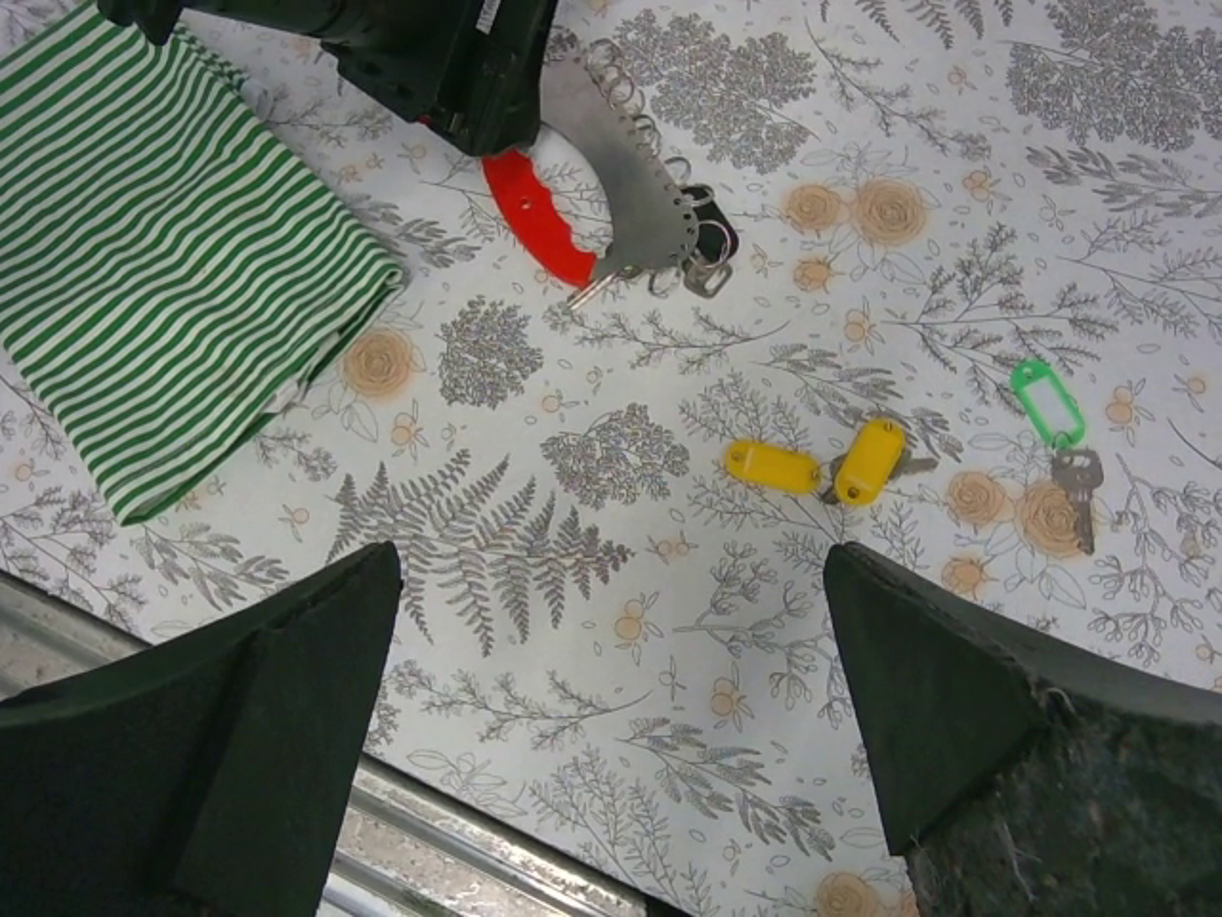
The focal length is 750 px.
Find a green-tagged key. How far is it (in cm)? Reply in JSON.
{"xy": [1037, 386], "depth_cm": 38.1}
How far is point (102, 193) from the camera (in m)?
0.42
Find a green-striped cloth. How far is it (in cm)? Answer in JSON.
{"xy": [184, 272], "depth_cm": 41.1}
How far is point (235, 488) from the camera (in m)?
0.39
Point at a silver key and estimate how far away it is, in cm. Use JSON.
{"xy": [1075, 467], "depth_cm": 37.3}
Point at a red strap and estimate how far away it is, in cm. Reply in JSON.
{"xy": [524, 199], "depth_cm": 41.4}
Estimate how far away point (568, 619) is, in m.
0.37
